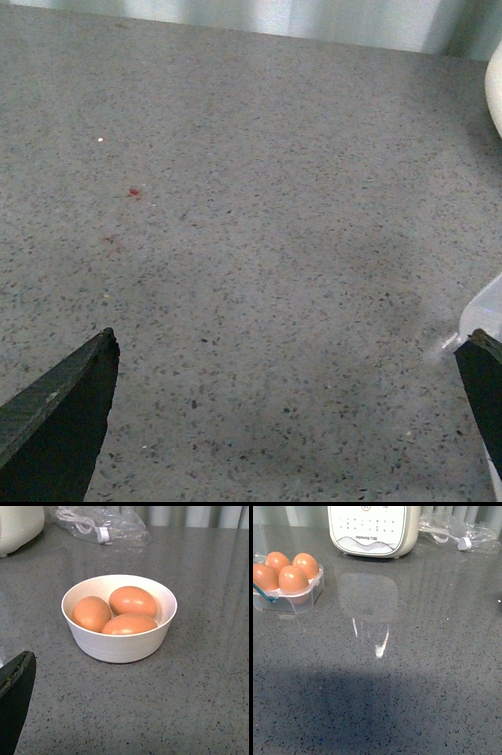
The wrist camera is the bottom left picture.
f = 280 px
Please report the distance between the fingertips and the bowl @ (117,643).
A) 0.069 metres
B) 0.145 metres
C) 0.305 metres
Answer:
B
